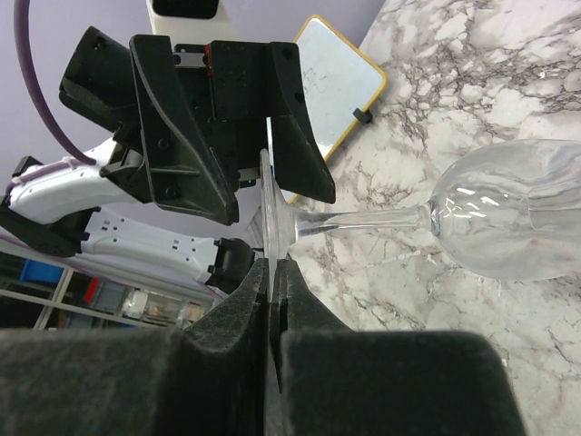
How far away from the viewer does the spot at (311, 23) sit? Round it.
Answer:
65 cm
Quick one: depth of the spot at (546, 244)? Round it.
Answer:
15 cm
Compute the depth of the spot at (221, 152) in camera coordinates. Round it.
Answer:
24 cm
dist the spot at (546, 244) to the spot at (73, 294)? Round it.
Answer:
284 cm
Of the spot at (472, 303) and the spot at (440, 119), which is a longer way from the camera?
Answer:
the spot at (440, 119)
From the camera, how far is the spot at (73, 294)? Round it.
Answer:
243 cm
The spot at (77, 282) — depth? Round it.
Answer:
245 cm
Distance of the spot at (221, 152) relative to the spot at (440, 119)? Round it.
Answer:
35 cm
